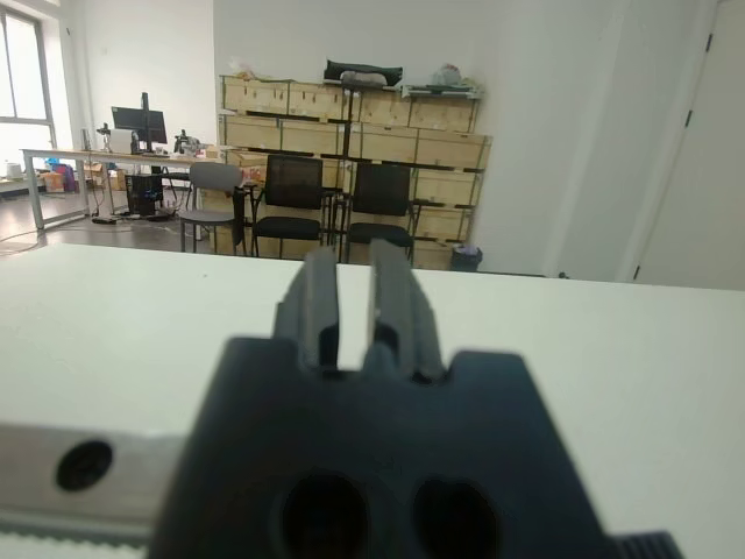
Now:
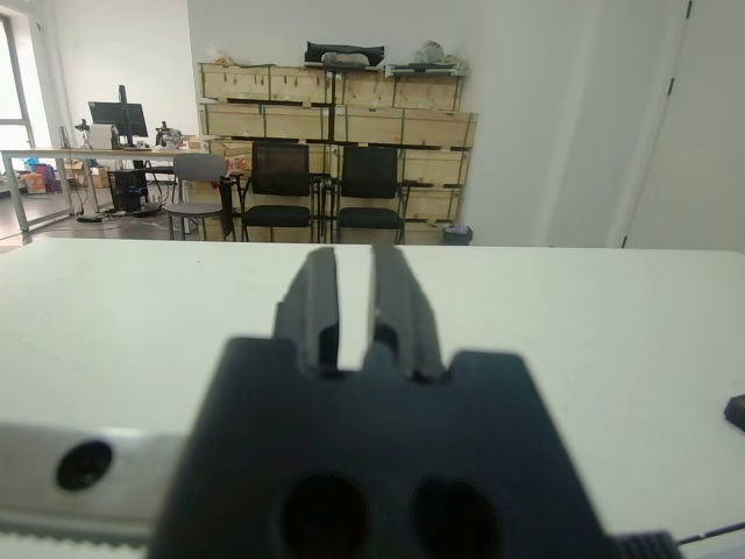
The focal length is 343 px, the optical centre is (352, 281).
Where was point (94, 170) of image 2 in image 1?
[113, 173]
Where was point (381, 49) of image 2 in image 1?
[399, 70]
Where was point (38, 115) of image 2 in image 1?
[62, 117]
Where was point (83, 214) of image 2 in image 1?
[98, 216]
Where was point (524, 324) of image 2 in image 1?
[532, 361]
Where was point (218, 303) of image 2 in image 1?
[222, 321]
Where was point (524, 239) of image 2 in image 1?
[534, 263]
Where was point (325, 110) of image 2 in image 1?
[341, 126]
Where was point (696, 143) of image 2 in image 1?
[712, 177]
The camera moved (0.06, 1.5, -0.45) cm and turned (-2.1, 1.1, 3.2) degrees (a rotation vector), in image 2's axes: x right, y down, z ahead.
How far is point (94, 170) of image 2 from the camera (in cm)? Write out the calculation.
Match in image 1: (113, 173)
Lens distortion: small
With the camera's turn undone = (113, 173) rotated by (2.1, -1.1, -3.2) degrees = (94, 172)
Shift in y = 172 - 170 = 2 px, too small to triangulate
Depth by eye ≈ 327.3 cm
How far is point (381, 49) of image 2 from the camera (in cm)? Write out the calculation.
Match in image 1: (399, 70)
Lens distortion: small
With the camera's turn undone = (399, 70) rotated by (2.1, -1.1, -3.2) degrees = (381, 51)
Shift in y = 51 - 49 = 2 px, too small to triangulate
Depth by eye ≈ 262.7 cm
